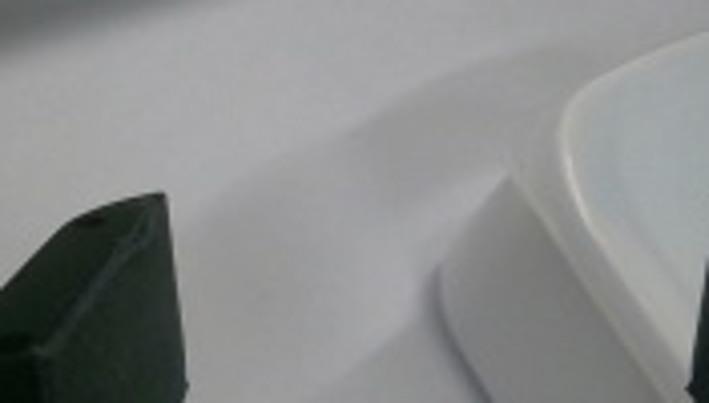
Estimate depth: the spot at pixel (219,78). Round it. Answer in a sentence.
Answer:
It's about 23 centimetres away.
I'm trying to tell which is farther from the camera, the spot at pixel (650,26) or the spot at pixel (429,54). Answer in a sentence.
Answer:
The spot at pixel (650,26) is further away.
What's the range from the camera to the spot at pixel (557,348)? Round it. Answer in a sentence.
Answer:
It's 18 centimetres away.
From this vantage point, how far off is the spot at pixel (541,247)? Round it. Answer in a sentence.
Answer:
Its depth is about 17 centimetres.
